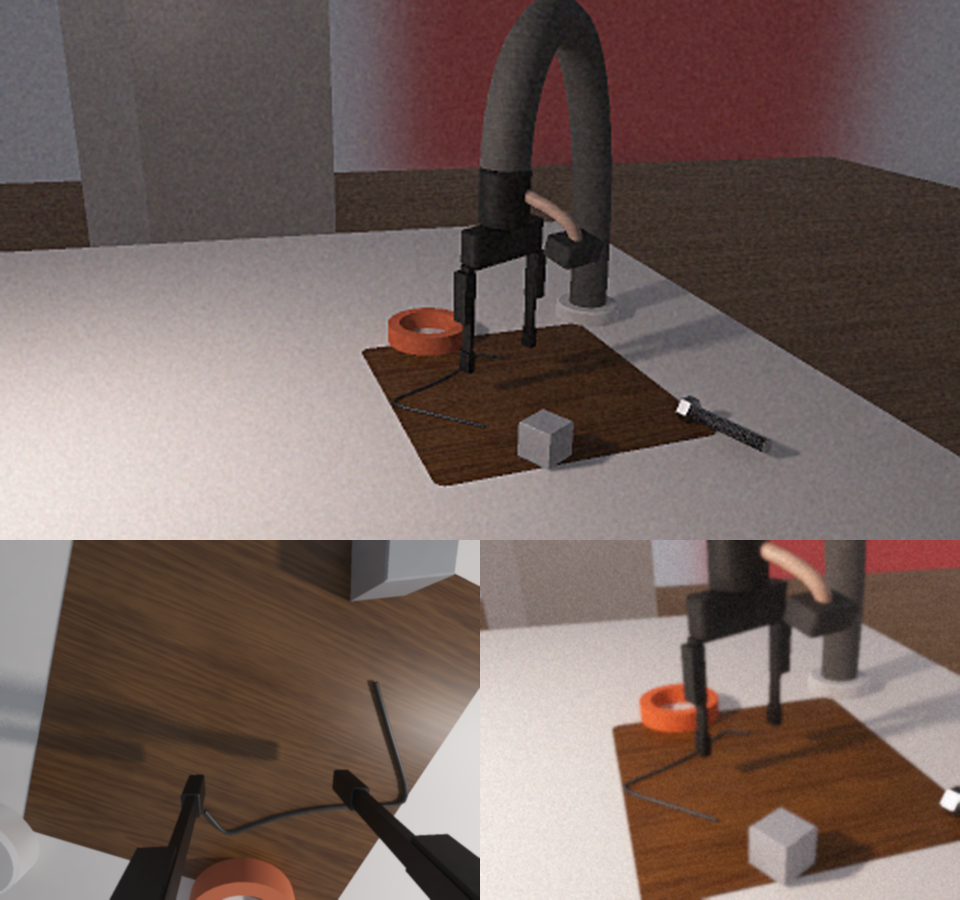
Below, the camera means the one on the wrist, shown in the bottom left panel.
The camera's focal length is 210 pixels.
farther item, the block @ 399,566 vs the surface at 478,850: The surface at 478,850.
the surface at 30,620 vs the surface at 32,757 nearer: The surface at 30,620.
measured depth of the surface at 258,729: 17.5 centimeters.
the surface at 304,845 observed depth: 20.4 centimeters.
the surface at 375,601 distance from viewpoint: 15.2 centimeters.
